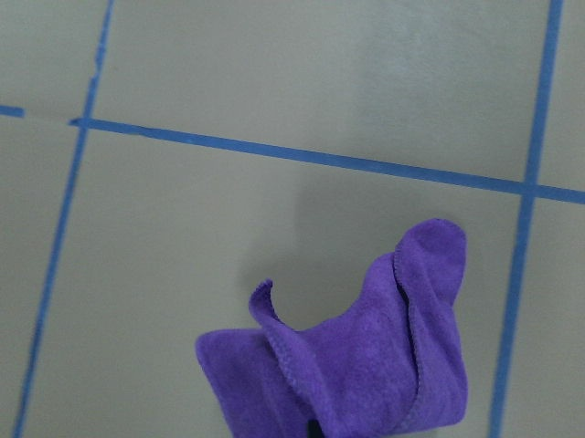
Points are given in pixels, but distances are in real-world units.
**Question:** If I drew a straight line from the point at (236, 162) to the point at (537, 121), how long would it be?
**Answer:** 24.8 cm.

**Question:** Looking at this photo, would you say the point at (359, 26) is nearer to the camera than the point at (416, 356)?
**Answer:** No.

**Question:** Check whether the distance from the camera to the point at (236, 162) exceeds 60 cm.
**Answer:** No.

**Question:** Which has the lower depth value, the point at (109, 130) or the point at (569, 145)?
**Answer:** The point at (569, 145).

**Question:** What's the distance to the point at (183, 302) from the camera position?
**Answer:** 37.1 cm.

